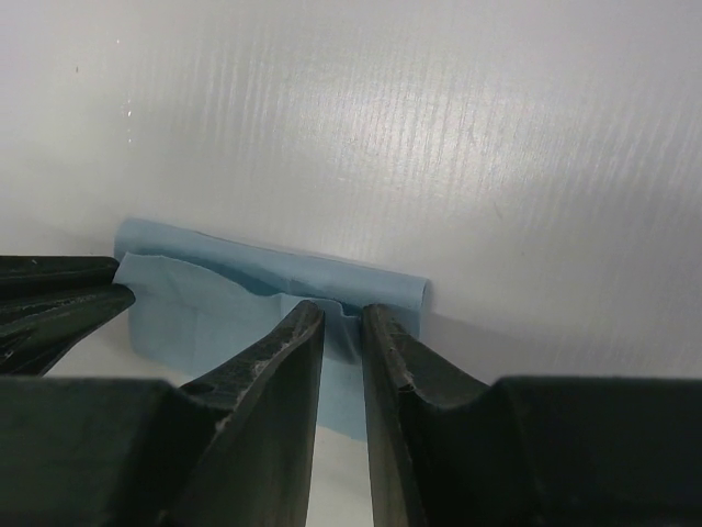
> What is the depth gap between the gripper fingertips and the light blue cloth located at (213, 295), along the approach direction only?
2.3 centimeters
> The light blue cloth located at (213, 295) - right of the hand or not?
no
